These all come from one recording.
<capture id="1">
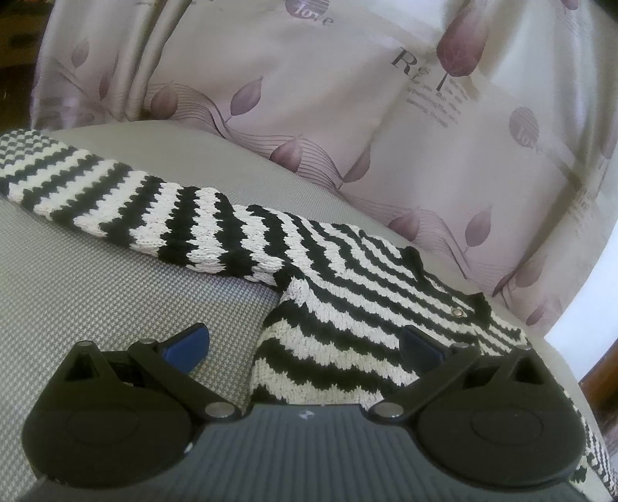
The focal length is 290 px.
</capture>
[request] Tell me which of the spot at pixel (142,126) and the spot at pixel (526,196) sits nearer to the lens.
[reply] the spot at pixel (142,126)
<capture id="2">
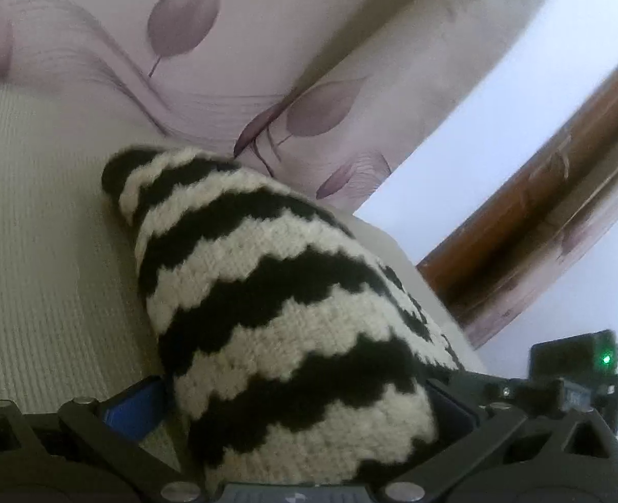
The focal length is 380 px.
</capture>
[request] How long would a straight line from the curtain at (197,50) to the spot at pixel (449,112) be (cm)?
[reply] 35.1 centimeters
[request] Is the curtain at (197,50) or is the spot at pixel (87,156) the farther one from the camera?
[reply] the curtain at (197,50)
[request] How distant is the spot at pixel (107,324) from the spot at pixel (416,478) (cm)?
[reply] 13.2 centimeters
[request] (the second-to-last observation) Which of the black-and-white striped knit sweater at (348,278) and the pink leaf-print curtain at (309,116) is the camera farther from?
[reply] the pink leaf-print curtain
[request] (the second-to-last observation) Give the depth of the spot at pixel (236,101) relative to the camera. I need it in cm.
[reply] 48.7 centimeters
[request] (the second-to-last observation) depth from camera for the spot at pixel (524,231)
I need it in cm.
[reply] 47.3 centimeters
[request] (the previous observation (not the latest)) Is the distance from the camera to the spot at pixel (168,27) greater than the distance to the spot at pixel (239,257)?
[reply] yep
